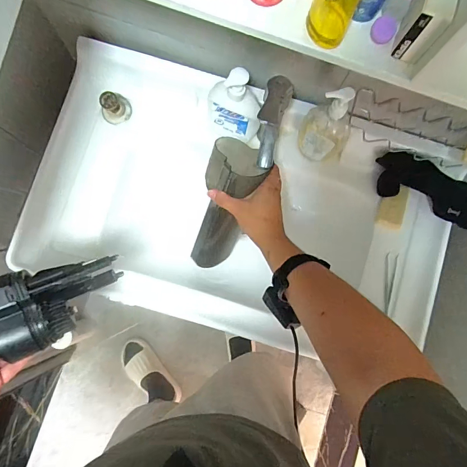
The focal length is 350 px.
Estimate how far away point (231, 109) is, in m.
0.644
